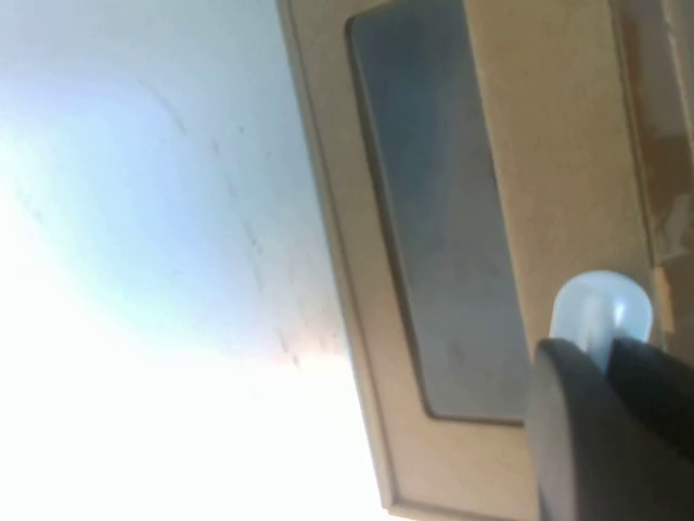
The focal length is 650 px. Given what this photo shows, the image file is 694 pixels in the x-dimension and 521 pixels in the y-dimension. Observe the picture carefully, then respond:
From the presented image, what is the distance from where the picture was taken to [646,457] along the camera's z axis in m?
0.077

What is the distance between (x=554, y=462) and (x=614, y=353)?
2.1cm

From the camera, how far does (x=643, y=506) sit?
0.218ft

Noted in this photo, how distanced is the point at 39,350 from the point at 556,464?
0.156m

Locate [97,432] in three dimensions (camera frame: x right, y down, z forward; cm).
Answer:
(-7.7, 5.3, 21.1)

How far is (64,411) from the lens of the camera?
20.3 centimetres

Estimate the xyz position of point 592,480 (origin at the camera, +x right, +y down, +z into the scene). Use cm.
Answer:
(2.8, 2.3, 7.3)

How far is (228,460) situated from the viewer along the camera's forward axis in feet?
0.831

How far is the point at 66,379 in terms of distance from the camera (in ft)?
0.670

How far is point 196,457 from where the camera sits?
242 mm

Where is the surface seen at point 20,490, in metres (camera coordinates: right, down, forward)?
(-0.092, 0.064, 0.190)

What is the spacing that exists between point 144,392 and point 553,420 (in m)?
0.159

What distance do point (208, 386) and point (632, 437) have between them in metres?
0.189

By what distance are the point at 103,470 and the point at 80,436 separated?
14 millimetres

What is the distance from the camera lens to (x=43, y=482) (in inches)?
7.71

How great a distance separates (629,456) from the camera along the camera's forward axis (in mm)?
78

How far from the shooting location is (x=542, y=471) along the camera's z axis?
4.44 inches
